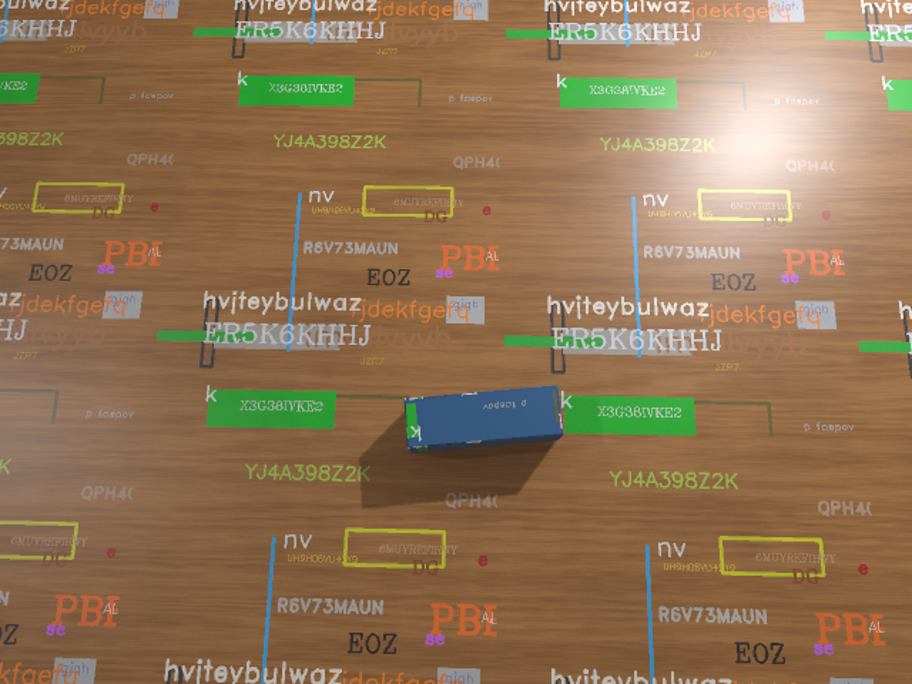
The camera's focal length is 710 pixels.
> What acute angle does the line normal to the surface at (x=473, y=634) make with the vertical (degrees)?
0
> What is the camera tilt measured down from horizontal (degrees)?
77
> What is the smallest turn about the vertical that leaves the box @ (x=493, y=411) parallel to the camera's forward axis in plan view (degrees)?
90
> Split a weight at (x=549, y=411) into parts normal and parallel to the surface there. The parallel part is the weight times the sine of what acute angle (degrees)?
0
